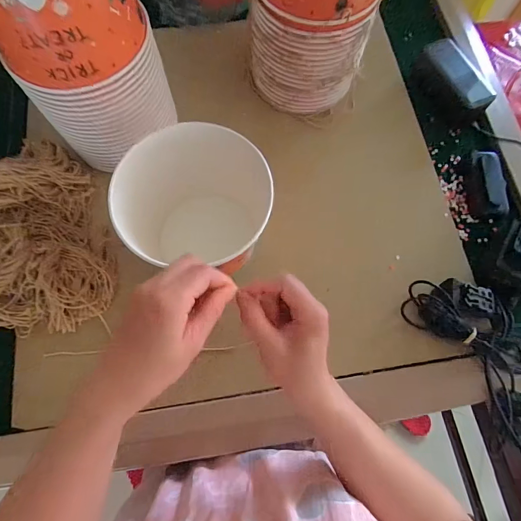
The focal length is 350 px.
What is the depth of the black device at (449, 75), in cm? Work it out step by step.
Edge pixels: (423, 48), (480, 116)
Physical size ≈ 13.9 cm
Size in pixels = sqrt((480 - 423)^2 + (116 - 48)^2) = 89 px
Distance from the camera = focal length * physical size / size in pixels = 350 * 13.9 / 89 = 54.7 cm
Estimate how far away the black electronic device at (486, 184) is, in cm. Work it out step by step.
Edge pixels: (480, 151), (489, 218)
Physical size ≈ 9.9 cm
Size in pixels = sqrt((489 - 480)^2 + (218 - 151)^2) = 68 px
Distance from the camera = focal length * physical size / size in pixels = 350 * 9.9 / 68 = 51.0 cm
